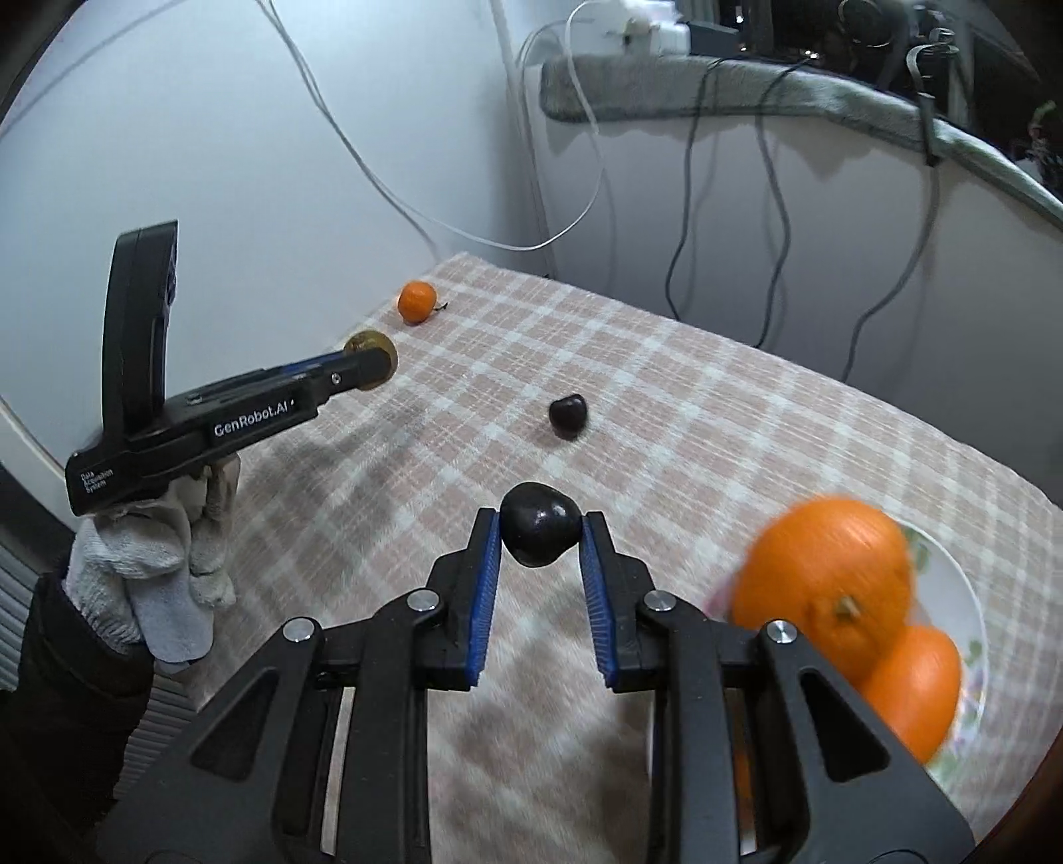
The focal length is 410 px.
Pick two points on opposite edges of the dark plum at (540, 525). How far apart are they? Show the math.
True size ≈ 2.5 cm
Opposite edges: (511, 489), (563, 553)
Size in pixels = √((563 − 511)² + (553 − 489)²) = 82 px
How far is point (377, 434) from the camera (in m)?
0.276
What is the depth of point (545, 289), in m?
0.352
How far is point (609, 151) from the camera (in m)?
0.396
